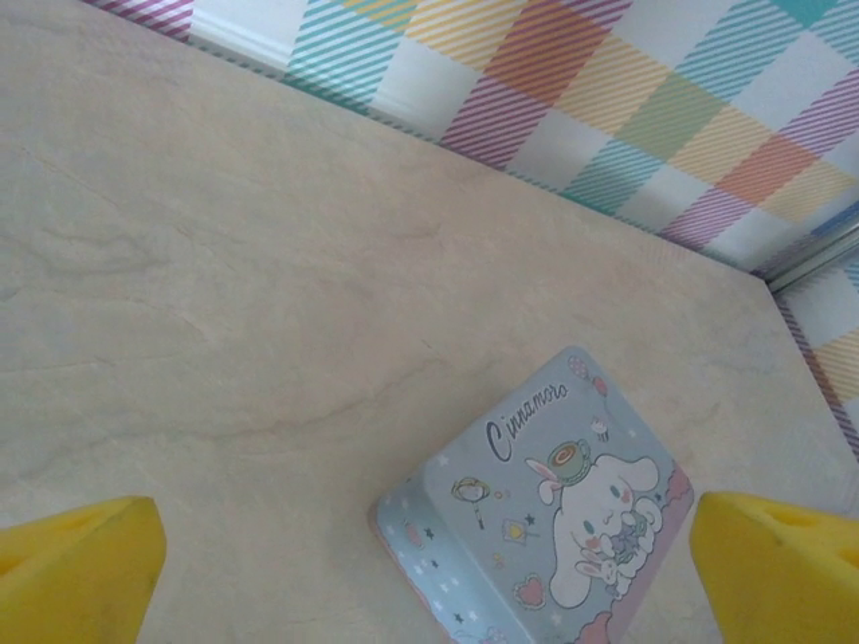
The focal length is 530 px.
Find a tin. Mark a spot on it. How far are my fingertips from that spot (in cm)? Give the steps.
Where the fingertips would meet: at (426, 523), depth ≈ 9.3 cm
Tin: at (550, 510), depth ≈ 28.4 cm
Forward = object depth - fingertip depth = 28.4 - 9.3 = 19.1 cm
Right of the fingertips ≈ 6.9 cm
Down from the fingertips ≈ 6.6 cm
Distance = √(forward² + right² + down²) = √(19.1² + 6.9² + 6.6²) = 21.4 cm
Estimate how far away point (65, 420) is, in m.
0.264
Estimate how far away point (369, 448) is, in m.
0.337
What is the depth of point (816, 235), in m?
0.762
